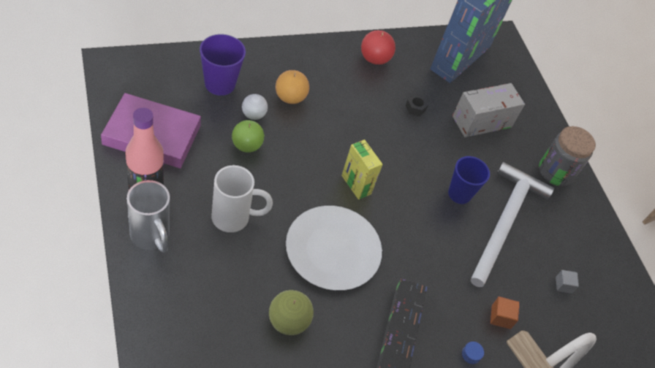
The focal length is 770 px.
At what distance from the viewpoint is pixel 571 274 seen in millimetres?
1390

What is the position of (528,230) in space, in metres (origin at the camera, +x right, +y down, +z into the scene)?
(0.383, 0.089, 1.467)

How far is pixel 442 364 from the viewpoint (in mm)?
1278

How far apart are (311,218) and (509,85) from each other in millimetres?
518

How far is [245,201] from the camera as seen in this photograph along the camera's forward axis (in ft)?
4.226

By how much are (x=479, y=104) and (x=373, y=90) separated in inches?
8.88

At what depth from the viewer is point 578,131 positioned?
1489 mm

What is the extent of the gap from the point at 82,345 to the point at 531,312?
1.290 metres

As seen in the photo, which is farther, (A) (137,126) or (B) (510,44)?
(B) (510,44)

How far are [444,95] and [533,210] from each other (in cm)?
31.6

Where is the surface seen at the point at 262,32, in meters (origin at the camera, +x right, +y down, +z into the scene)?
(-0.245, -0.574, 2.912)

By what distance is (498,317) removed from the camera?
1313 mm

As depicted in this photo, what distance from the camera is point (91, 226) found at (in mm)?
2320

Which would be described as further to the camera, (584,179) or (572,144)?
(584,179)

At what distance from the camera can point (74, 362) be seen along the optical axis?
2.077 m

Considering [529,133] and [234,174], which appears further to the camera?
[529,133]

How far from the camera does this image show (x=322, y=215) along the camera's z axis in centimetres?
139.4
